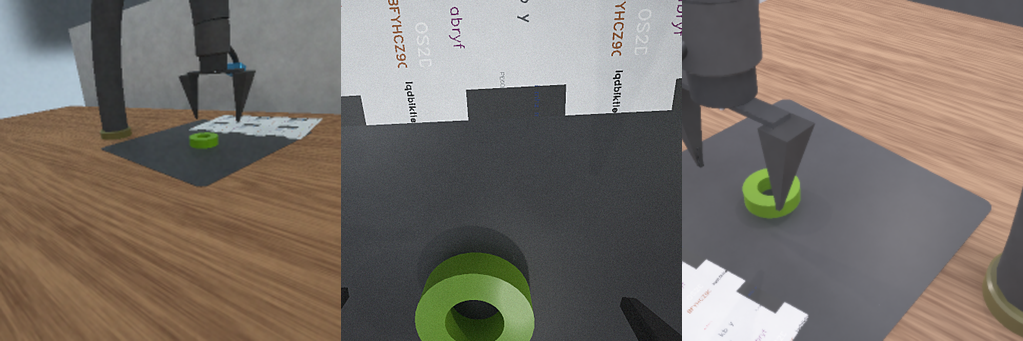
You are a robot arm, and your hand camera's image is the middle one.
<question>What's the remaining forward stroke to the roll of tape at (469, 333)? (in inches) Answer in JSON.</question>
<answer>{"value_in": 1.3}</answer>
<question>how much to move the arm left or right and up or down so it lines up with the roll of tape at (469, 333)
(in inches) Answer in JSON. Positive means left and down.</question>
<answer>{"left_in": 0.4, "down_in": 2.3}</answer>
